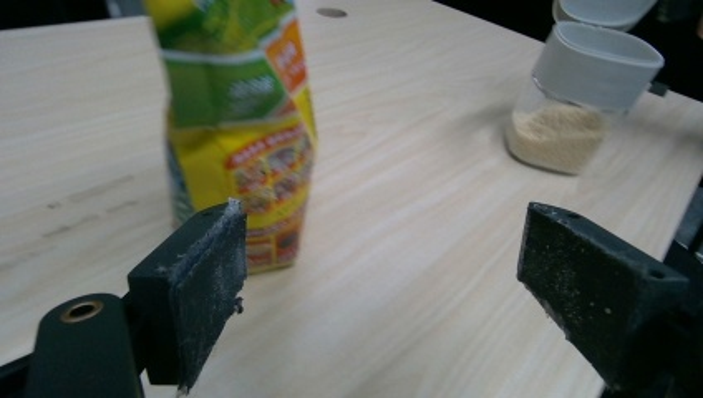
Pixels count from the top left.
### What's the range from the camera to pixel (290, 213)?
Approximately 181mm.

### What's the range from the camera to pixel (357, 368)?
Approximately 179mm.

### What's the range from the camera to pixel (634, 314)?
Approximately 63mm.

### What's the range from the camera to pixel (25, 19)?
Approximately 1054mm.

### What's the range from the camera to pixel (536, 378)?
Approximately 186mm.

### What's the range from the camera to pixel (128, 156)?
Approximately 269mm.

